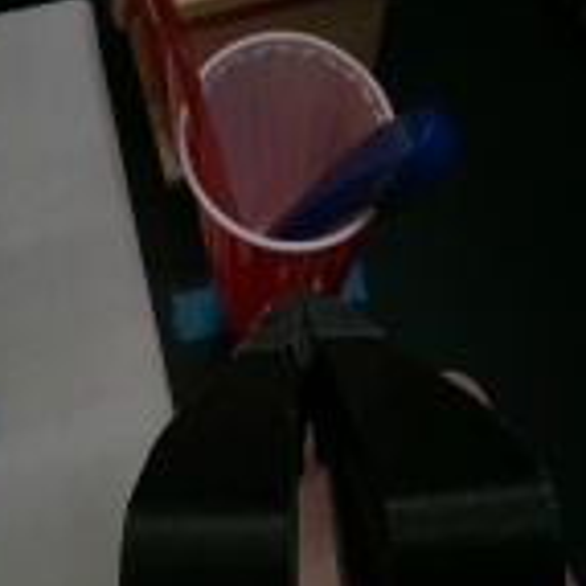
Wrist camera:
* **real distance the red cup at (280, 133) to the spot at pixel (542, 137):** 0.218 metres
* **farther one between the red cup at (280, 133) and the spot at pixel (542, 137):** the spot at pixel (542, 137)
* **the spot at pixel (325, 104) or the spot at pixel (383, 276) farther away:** the spot at pixel (383, 276)
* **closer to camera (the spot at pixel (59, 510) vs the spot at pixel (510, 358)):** the spot at pixel (59, 510)
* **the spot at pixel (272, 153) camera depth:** 0.341 metres
